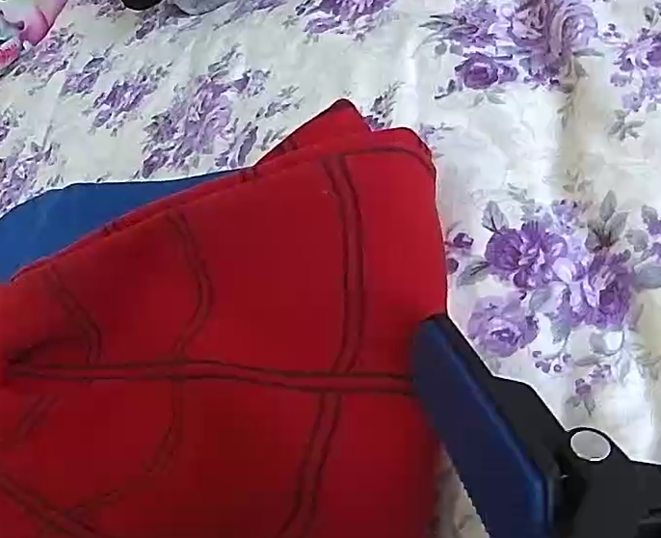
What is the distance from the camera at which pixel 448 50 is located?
0.198 m

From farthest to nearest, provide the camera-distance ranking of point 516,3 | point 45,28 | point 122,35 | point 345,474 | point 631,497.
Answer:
1. point 45,28
2. point 122,35
3. point 516,3
4. point 345,474
5. point 631,497

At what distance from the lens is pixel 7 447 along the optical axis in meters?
0.152

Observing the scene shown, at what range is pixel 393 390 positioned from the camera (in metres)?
0.135

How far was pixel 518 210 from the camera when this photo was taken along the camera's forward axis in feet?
0.503

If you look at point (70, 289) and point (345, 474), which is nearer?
point (345, 474)

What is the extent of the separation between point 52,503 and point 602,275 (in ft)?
0.486

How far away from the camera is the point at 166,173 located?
0.256 meters

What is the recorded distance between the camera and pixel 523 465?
82 mm

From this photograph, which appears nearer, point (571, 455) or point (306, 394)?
point (571, 455)

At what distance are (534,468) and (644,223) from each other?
0.078 m

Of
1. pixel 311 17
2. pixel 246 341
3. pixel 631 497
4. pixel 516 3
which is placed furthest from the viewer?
pixel 311 17

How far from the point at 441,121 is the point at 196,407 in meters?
0.112

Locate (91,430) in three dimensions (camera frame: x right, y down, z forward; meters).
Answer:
(-0.064, 0.047, 0.153)

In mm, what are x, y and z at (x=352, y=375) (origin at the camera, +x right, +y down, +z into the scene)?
(6, 25, 140)

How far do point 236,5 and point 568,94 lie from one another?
0.220 metres

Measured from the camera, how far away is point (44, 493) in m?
0.140

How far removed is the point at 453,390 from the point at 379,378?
33 mm

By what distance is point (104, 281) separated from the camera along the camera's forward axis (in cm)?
16.9

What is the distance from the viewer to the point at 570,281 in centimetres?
13.6

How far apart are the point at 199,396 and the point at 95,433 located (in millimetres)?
33

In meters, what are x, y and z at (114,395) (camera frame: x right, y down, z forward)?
(-0.059, 0.037, 0.158)
